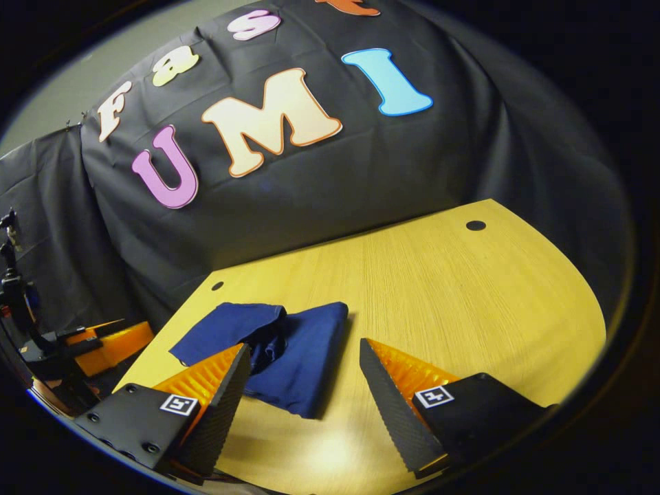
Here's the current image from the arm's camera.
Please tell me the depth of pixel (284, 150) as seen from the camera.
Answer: 56.1 cm
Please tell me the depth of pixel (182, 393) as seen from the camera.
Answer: 6.4 cm
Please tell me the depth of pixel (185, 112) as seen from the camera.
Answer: 45.7 cm
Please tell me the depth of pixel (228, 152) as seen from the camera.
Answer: 55.4 cm
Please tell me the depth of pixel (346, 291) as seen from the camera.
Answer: 50.3 cm
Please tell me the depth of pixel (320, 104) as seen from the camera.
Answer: 48.3 cm
